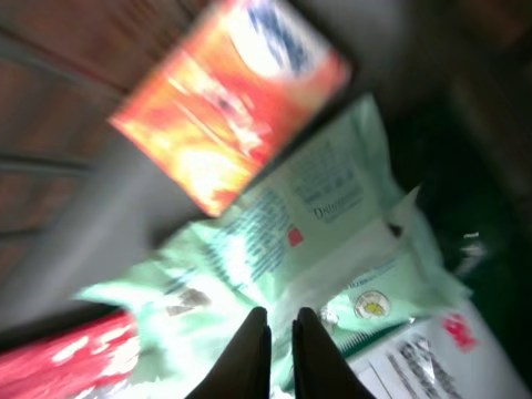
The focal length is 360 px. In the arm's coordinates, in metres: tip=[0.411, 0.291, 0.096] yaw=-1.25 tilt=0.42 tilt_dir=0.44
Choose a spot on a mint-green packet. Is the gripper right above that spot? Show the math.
Mint-green packet: pixel (300, 237)
Spot straight below the gripper: (280, 287)
Error right in the image ≈ 0.007 m
Error up in the image ≈ 0.019 m
Image right, in the arm's axes = (cos(yaw), sin(yaw)) = (cos(-1.25), sin(-1.25)) = (0.315, -0.949)
Image up, in the arm's axes = (-sin(yaw), cos(yaw)) = (0.949, 0.315)
Move = error right × image right + error up × image up = 0.007 × (0.315, -0.949) + 0.019 × (0.949, 0.315) = (0.020, -0.001) m
New position = tip + move = (0.411, 0.291) + (0.020, -0.001) = (0.431, 0.290) m
Length of the move = √(0.020² + (-0.001)²) = 0.02002 m
Lined up (within 0.02 m)? 0.02002 ≥ 0.02, so no
